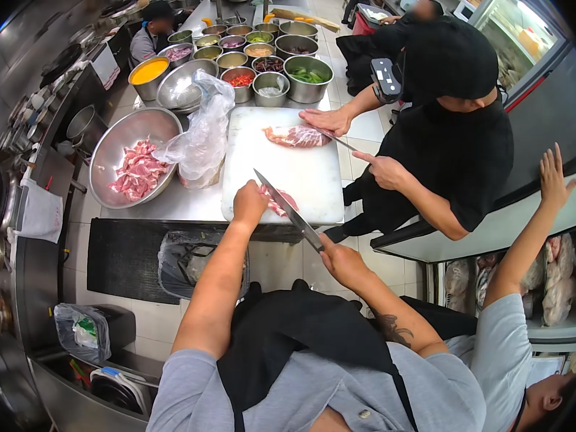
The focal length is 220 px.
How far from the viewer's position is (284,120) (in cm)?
69.5

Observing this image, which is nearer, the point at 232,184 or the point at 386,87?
the point at 386,87

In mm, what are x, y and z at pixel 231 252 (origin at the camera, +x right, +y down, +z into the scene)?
(-111, 72, 420)

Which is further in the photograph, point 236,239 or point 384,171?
point 384,171

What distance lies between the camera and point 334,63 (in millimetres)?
2083

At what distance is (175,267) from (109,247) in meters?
0.816

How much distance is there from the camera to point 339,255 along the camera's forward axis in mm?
463

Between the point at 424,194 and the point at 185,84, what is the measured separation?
84.6 centimetres

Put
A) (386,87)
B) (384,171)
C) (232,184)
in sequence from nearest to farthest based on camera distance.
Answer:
(386,87) < (384,171) < (232,184)

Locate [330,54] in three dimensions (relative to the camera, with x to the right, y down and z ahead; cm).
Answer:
(52.4, -192.4, 209.3)

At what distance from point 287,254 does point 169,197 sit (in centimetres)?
95.2

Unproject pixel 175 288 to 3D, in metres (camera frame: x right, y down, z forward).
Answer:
(-0.508, 0.327, 0.873)

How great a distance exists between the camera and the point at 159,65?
0.603 meters

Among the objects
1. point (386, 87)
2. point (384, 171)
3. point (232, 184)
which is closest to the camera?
point (386, 87)

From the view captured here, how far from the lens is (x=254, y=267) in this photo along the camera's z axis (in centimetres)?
141.1

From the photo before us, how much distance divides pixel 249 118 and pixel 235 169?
19.7 centimetres

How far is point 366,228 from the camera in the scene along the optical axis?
120.8cm

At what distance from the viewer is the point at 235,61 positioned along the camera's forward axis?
2.151 feet

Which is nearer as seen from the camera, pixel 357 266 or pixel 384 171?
pixel 357 266

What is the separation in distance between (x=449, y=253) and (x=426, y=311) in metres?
0.990

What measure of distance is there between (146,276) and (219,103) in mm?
1239

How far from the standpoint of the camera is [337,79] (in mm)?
2026

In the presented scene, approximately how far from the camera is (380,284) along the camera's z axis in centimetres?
40.6
